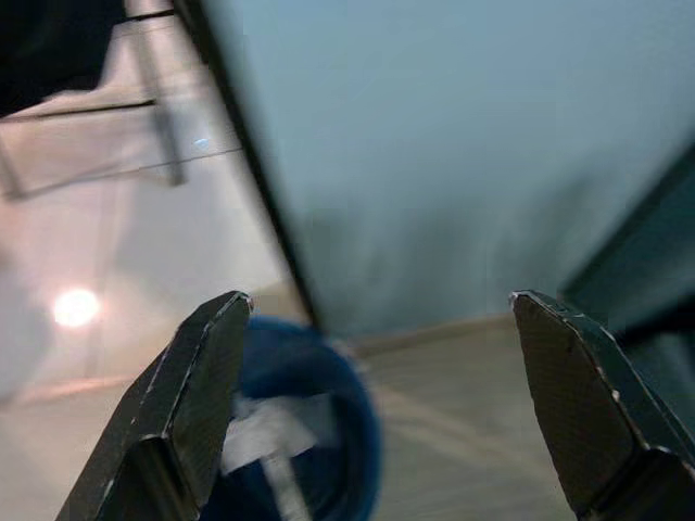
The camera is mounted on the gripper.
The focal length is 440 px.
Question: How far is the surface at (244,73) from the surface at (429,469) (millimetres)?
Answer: Approx. 758 millimetres

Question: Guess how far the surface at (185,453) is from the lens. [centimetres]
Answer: Approx. 7.0 centimetres

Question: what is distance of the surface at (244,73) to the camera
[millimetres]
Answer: Approx. 263 millimetres

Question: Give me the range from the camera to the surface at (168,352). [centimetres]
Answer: Approx. 7.9 centimetres

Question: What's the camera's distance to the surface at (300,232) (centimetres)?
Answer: Approx. 43.6 centimetres

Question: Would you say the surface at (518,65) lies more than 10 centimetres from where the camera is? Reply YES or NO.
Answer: YES

